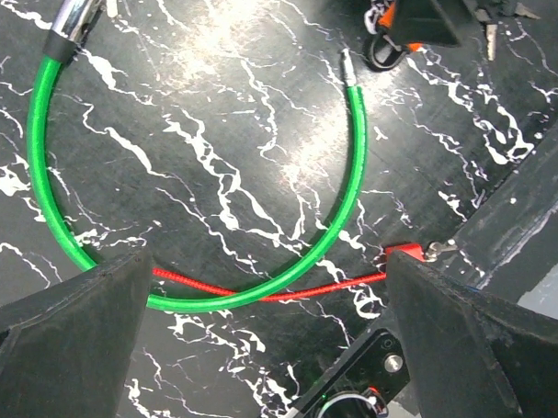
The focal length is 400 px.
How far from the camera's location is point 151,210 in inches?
13.70

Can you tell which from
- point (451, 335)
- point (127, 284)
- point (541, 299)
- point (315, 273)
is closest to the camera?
point (451, 335)

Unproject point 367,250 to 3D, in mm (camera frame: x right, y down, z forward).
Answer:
(87, 41, 394)

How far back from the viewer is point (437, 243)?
1.322 ft

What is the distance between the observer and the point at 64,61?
30.1 cm

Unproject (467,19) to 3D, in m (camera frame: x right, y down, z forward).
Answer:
(0.129, -0.129, 0.271)

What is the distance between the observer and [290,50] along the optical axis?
0.340 metres

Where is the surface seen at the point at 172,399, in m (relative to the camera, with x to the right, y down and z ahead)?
(-0.106, 0.190, 0.392)

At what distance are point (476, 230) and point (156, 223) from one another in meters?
0.319

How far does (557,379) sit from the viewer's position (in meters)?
0.061

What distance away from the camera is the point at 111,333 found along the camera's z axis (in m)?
0.114

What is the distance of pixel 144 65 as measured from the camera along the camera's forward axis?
1.055 ft

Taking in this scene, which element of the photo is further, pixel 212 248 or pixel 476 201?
pixel 476 201

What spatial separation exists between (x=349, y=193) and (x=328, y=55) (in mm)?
123

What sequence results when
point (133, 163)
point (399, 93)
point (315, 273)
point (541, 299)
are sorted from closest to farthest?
point (133, 163) < point (399, 93) < point (315, 273) < point (541, 299)

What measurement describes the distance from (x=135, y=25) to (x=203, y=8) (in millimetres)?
56

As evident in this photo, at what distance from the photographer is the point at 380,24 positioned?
13.54 inches

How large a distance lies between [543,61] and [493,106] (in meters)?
0.065

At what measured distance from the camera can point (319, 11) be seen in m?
0.337

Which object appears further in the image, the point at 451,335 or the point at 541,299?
the point at 541,299

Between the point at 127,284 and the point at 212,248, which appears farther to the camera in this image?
the point at 212,248

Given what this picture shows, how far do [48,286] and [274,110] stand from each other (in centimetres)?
25.2

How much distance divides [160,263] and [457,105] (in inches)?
12.37
